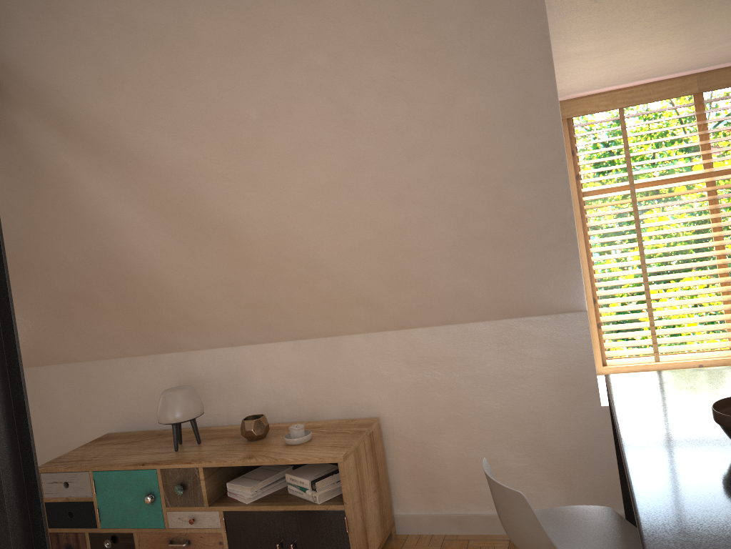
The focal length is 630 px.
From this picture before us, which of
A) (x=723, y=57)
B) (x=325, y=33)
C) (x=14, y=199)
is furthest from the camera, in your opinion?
(x=723, y=57)

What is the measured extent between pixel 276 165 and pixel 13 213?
1.28 metres

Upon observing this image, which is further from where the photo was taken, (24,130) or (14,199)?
(14,199)

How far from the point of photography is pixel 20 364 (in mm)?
2075

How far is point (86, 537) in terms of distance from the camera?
10.8ft

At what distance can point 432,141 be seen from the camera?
2.24 meters

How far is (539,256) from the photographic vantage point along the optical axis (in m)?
2.72

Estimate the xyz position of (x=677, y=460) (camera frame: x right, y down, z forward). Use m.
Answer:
(0.77, 0.52, 1.55)

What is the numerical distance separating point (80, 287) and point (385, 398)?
1.68 meters

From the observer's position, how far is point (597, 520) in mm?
1910

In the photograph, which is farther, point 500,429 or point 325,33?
point 500,429

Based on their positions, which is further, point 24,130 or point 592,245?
point 592,245

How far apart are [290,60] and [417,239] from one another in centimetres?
100

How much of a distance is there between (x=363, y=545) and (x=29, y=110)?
7.52 feet

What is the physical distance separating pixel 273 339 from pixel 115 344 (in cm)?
99

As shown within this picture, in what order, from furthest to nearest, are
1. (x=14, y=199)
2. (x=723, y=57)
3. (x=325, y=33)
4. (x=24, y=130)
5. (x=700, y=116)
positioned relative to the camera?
1. (x=700, y=116)
2. (x=723, y=57)
3. (x=14, y=199)
4. (x=24, y=130)
5. (x=325, y=33)

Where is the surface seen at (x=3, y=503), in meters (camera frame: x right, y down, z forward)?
(-1.12, 0.79, 1.96)

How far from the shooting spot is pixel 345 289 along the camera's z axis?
3049 millimetres

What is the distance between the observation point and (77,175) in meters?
2.54

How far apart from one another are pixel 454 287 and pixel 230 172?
1.17m

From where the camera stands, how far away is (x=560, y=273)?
2.80 metres

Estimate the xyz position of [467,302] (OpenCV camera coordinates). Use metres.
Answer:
(0.49, 0.26, 3.05)

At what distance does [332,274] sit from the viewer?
2960mm
